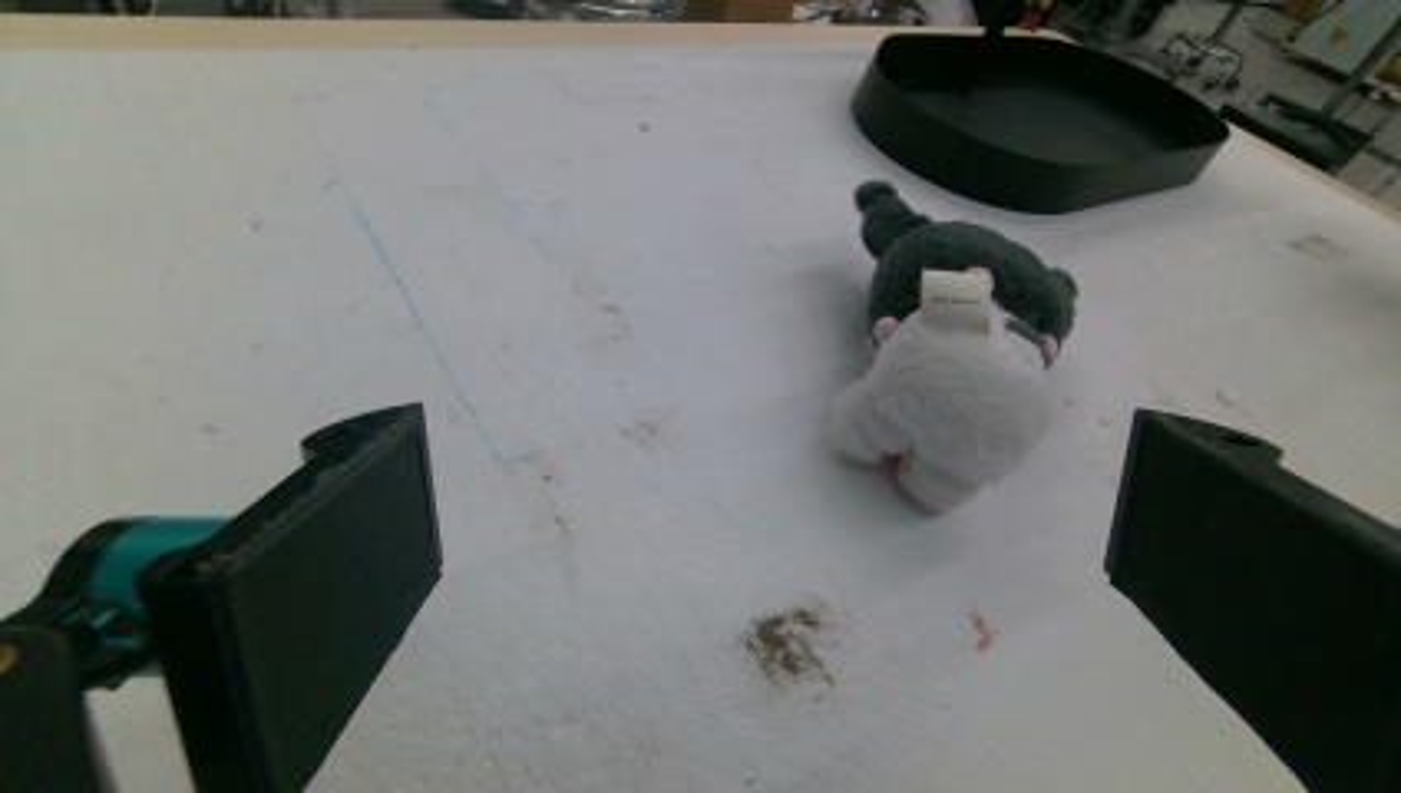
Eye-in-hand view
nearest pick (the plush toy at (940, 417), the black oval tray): plush toy
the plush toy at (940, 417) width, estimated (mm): 59
